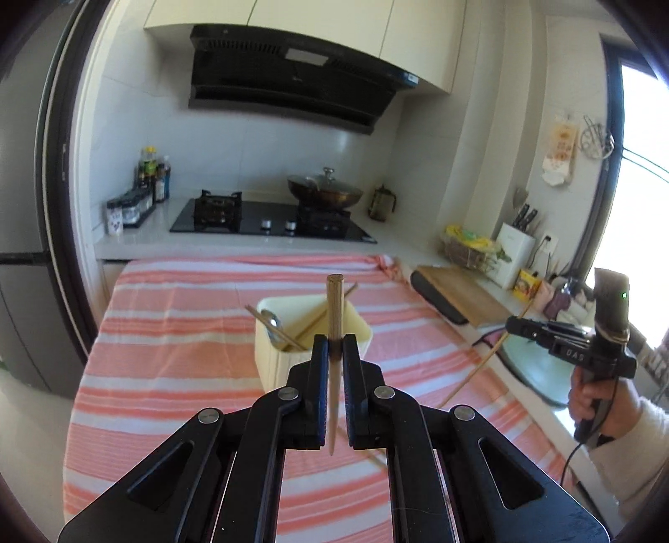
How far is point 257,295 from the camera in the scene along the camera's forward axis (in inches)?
24.04

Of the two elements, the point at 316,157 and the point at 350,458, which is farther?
the point at 316,157

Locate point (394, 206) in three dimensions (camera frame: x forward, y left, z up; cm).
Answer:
(129.2, -32.9, 36.8)

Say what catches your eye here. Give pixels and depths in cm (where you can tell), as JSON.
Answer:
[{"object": "wooden chopstick", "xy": [335, 309]}, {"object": "cream utensil holder", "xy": [272, 364], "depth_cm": 33.5}]

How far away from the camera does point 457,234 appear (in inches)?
39.32

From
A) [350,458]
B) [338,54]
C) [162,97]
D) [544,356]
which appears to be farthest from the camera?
[162,97]

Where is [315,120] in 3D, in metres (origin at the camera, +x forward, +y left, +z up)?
(1.032, 0.076, 0.716)

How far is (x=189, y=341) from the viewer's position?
42.7 centimetres

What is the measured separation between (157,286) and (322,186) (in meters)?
0.652

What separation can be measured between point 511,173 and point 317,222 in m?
0.854

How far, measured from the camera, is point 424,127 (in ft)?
3.434

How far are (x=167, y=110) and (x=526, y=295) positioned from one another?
1763mm

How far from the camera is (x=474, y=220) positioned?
1034 millimetres

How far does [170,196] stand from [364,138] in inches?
40.85

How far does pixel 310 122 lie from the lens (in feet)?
3.622

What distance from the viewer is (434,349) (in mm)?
569

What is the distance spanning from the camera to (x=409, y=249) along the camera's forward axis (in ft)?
3.366
